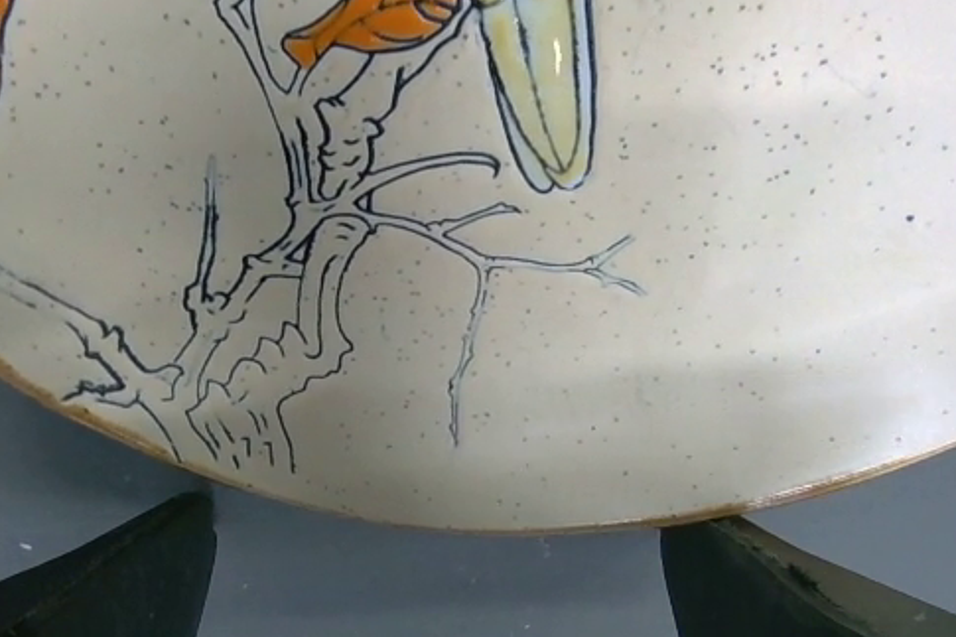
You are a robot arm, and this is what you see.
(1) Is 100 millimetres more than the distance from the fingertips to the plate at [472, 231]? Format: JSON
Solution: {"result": true}
